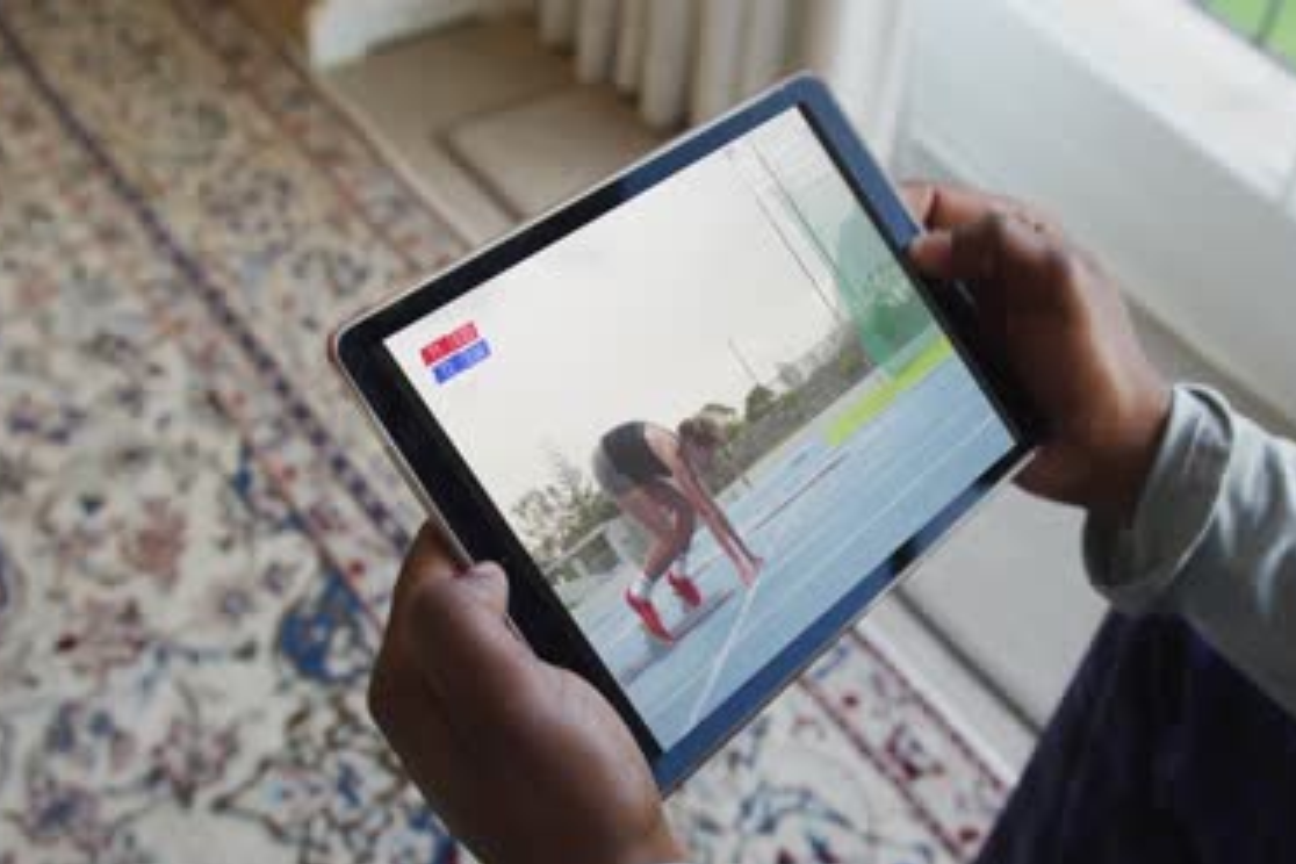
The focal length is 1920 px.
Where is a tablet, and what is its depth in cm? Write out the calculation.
Pixel: (695, 412)
Opposite edges: (479, 559), (911, 231)
Size in pixels = √((911 − 479)² + (559 − 231)²) = 542 px
True size ≈ 21.0 cm
Depth = focal length × true size ÷ size in pixels = 1920 × 21.0 ÷ 542 = 74.4 cm
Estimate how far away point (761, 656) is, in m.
0.75
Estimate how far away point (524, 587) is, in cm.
69.7
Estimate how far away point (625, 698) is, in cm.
71.0
